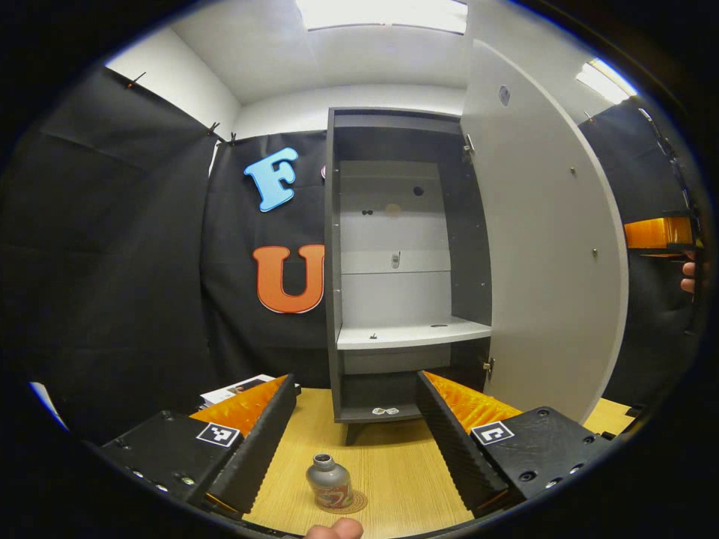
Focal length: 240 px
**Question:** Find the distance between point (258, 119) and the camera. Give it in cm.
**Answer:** 147.8 centimetres

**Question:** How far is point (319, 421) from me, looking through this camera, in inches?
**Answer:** 22.6 inches

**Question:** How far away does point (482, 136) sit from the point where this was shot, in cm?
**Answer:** 40.6 centimetres

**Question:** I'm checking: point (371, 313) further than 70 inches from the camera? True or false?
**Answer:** false

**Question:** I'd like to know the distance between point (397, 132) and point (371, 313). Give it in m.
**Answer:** 0.578 metres

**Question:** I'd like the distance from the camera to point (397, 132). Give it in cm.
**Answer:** 51.1 centimetres

